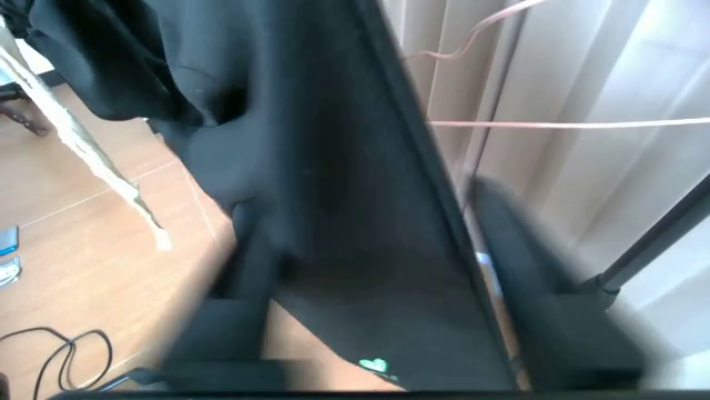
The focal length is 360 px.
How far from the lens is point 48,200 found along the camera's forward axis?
1537 mm

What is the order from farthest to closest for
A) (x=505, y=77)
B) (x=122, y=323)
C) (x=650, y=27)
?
(x=122, y=323), (x=505, y=77), (x=650, y=27)

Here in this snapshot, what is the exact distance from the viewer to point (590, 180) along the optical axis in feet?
2.839

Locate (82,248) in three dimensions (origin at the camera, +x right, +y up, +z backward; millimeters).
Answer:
(-1063, -187, -1382)

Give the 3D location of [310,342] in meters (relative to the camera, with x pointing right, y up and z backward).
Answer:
(-0.136, -0.456, -1.143)

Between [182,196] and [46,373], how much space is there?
2.495 feet

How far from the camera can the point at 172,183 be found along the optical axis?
1.611 metres

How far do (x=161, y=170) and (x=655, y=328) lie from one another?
190.4 cm

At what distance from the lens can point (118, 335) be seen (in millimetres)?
1172

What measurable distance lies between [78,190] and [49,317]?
608 millimetres

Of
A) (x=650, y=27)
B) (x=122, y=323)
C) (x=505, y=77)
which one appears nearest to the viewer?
(x=650, y=27)

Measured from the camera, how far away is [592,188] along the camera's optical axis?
87.1cm

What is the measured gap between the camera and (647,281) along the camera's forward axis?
2.874 ft

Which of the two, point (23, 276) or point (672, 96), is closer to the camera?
point (672, 96)

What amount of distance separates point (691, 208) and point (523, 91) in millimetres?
661

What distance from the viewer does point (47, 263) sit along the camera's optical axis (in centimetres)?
133.9

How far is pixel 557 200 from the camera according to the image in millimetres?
983

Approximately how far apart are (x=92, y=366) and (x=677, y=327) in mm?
1659

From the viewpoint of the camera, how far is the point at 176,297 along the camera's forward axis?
1.256 metres

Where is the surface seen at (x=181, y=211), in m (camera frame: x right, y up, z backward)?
(-0.728, -0.047, -1.510)

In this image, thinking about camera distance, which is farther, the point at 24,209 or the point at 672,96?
the point at 24,209

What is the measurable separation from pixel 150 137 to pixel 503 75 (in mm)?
1690

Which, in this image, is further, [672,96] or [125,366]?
[125,366]
